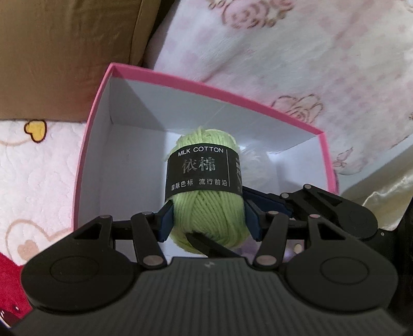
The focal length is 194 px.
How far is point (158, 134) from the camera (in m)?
0.25
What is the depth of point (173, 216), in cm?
13.4
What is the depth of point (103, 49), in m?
0.13
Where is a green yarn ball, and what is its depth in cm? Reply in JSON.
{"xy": [205, 193], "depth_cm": 13.2}
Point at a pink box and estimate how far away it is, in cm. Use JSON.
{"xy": [91, 144], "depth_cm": 13.4}
